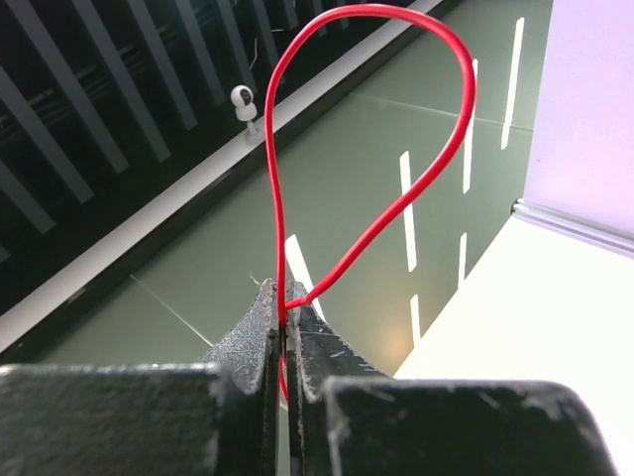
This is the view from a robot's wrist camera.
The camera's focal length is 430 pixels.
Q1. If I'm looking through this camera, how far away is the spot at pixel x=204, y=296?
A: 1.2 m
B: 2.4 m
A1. A

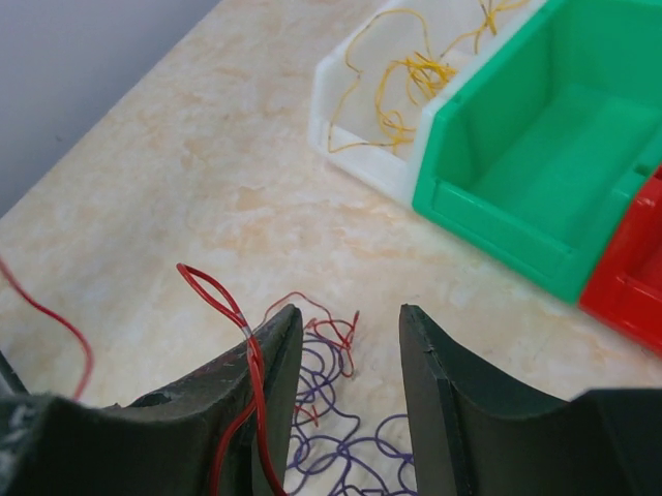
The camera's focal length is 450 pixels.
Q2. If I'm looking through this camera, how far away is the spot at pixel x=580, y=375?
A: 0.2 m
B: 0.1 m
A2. A

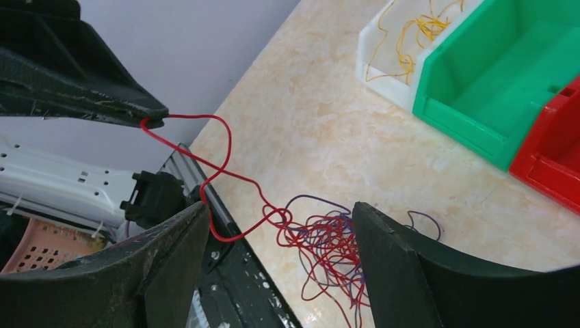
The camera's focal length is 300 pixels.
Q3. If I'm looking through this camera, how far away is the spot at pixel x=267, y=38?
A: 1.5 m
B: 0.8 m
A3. B

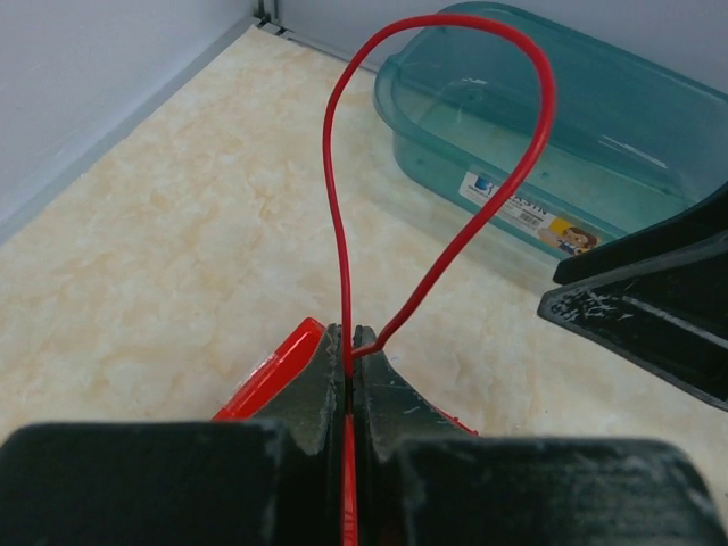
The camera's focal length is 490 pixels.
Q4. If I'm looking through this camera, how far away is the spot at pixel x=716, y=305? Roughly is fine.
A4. 0.2 m.

